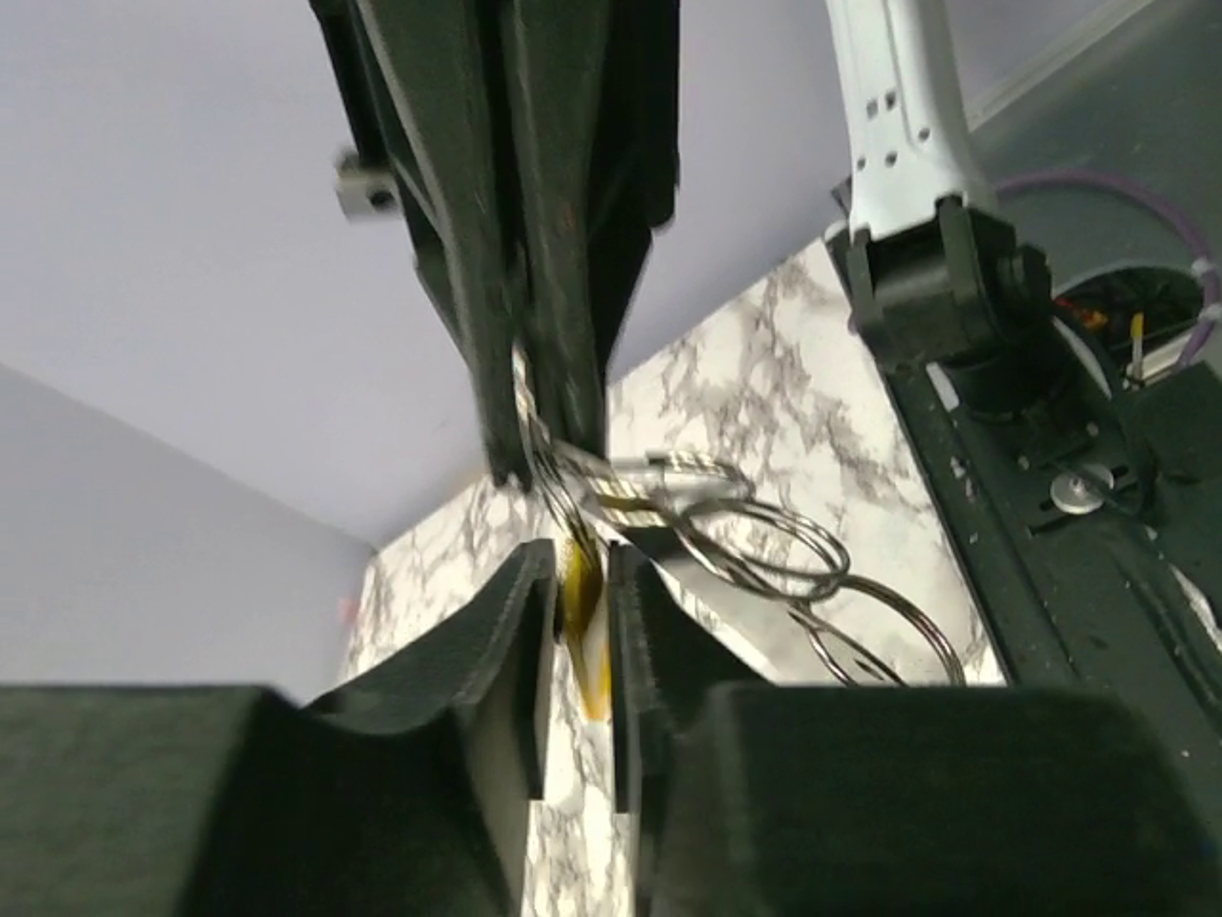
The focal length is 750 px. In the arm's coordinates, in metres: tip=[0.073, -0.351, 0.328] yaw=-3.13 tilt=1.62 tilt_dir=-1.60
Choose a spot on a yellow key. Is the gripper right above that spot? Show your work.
Yellow key: pixel (583, 610)
Where the gripper would land: (1098, 885)
Gap right in the picture ≈ 0.013 m, ignoring height (the point only appears left of the landing spot because of the viewpoint)
Gap up in the picture ≈ -0.023 m, ignoring height (the point only appears above the landing spot because of the viewpoint)
Picture right, in the arm's axes = (cos(yaw), sin(yaw)) = (cos(-3.13), sin(-3.13)) = (-1.000, -0.012)
Picture up, in the arm's axes = (-sin(yaw), cos(yaw)) = (0.012, -1.000)
Move = gap right × picture right + gap up × picture up = 0.013 × (-1.000, -0.012) + (-0.023) × (0.012, -1.000) = (-0.013, 0.023) m
New position = tip + move = (0.073, -0.351) + (-0.013, 0.023) = (0.060, -0.328) m
Length of the move = √((-0.013)² + 0.023²) = 0.026 m
Lined up (within 0.02 m)? 0.026 ≥ 0.02, so no
